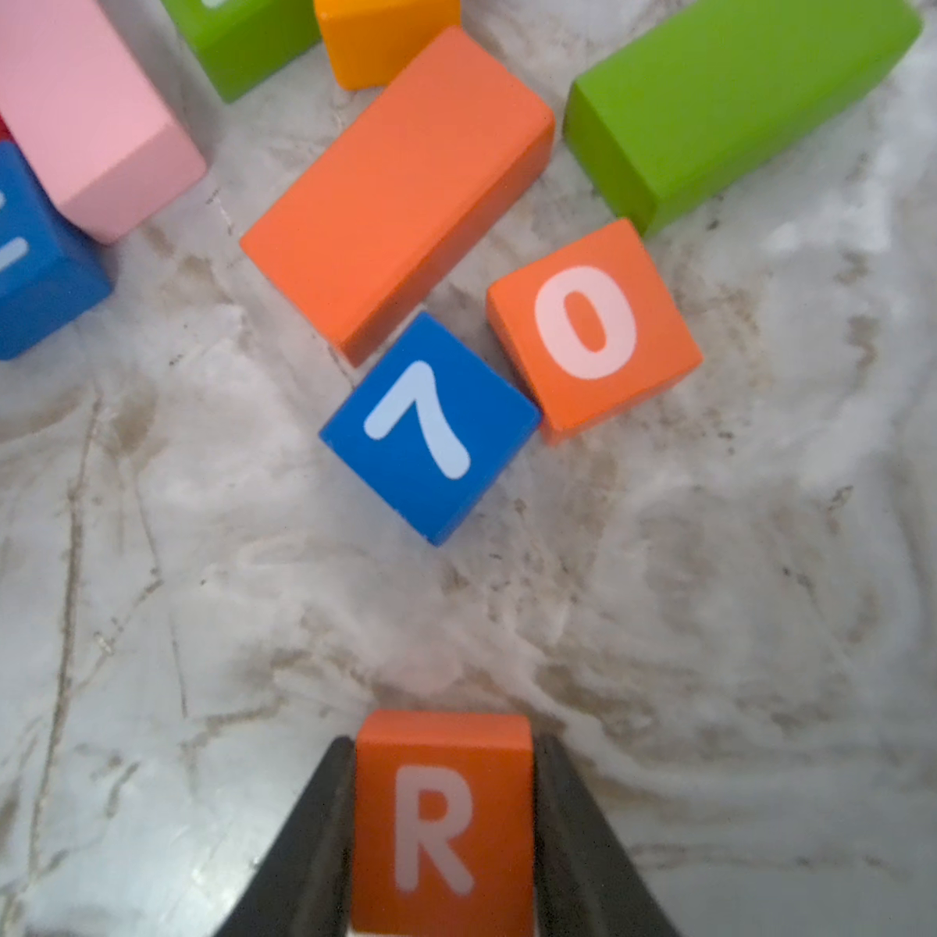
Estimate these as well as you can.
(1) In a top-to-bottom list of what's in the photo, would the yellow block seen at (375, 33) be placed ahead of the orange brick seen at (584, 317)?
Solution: Yes.
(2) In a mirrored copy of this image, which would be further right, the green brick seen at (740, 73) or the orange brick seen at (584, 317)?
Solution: The orange brick.
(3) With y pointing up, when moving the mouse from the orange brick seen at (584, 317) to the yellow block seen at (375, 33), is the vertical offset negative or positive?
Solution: Positive.
